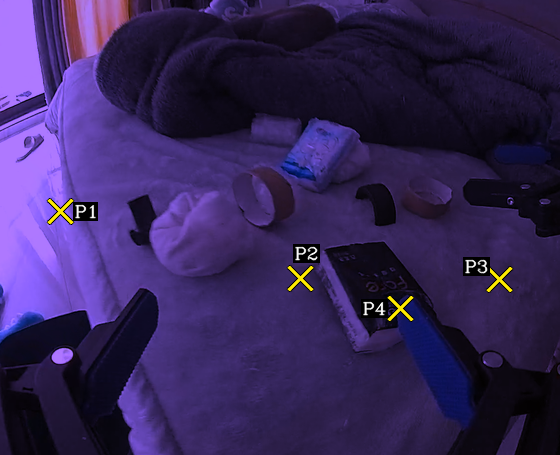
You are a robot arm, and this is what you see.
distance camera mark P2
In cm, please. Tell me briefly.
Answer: 20.6 centimeters or so.
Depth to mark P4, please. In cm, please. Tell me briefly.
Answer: 11.3 centimeters, roughly.
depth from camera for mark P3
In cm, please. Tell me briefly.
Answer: The depth is 20.6 centimeters.
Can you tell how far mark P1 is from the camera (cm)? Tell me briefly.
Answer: Roughly 89.4 centimeters from the viewpoint.
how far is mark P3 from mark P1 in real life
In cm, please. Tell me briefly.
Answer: About 119.6 centimeters, straight-line.
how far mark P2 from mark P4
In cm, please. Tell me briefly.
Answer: That's roughly 9.9 centimeters.
